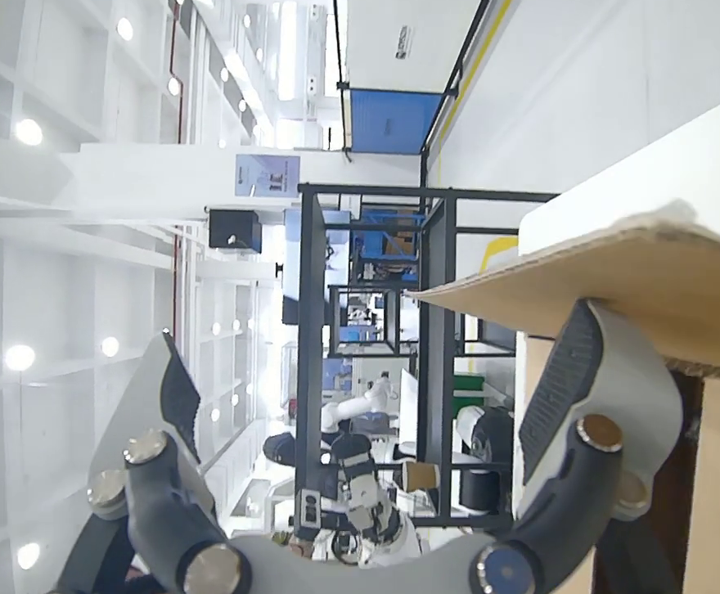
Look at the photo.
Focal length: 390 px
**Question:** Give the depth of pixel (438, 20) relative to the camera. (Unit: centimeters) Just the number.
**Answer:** 262.1

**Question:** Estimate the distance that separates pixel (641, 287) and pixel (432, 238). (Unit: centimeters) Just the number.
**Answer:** 99.6

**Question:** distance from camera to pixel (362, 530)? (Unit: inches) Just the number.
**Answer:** 20.4

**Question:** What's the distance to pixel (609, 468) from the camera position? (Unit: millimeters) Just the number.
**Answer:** 65

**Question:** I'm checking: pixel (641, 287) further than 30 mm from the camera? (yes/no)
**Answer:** Yes.

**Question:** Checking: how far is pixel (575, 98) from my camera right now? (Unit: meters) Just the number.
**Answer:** 1.615

